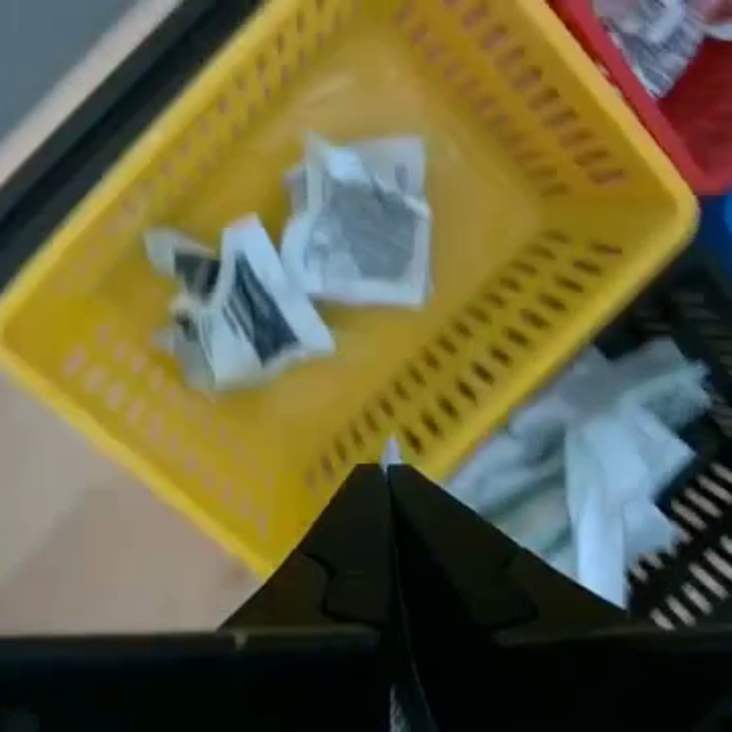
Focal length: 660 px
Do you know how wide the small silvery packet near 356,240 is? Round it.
approx. 4 centimetres
